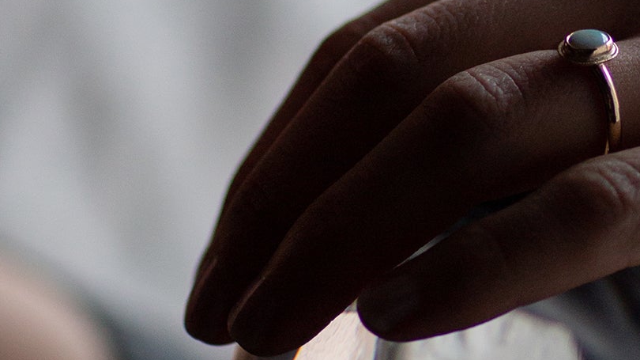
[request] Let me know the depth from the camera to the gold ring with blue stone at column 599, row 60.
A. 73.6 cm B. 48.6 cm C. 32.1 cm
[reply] C
